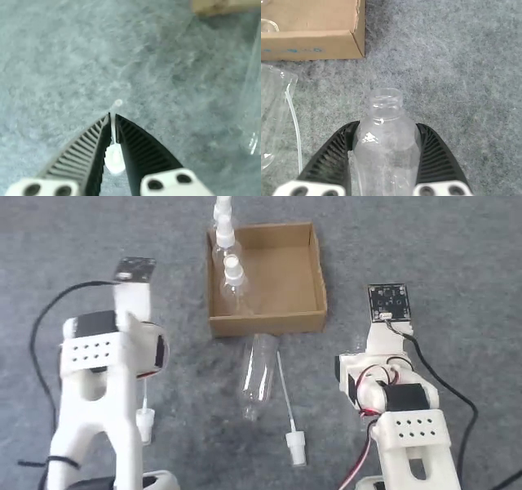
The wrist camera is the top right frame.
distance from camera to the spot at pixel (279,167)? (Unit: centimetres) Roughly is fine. ~19 centimetres
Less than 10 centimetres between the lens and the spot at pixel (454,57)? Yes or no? no
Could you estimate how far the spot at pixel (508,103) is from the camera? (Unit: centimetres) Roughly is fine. ~18 centimetres
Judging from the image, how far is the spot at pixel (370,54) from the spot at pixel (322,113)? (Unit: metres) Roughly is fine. ~0.08 metres
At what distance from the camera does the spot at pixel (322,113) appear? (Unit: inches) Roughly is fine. ~7 inches
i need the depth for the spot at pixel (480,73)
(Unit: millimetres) ~184 millimetres
